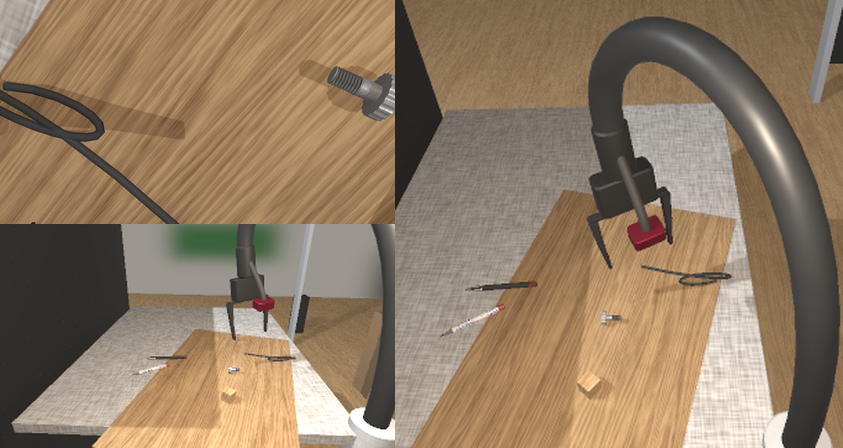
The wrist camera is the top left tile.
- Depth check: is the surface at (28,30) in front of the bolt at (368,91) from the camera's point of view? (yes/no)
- No.
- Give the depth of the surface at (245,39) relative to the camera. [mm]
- 183 mm.
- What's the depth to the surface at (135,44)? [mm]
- 190 mm.
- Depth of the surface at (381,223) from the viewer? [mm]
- 190 mm.
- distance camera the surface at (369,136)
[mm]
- 183 mm.
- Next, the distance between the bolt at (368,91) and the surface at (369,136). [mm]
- 33 mm.
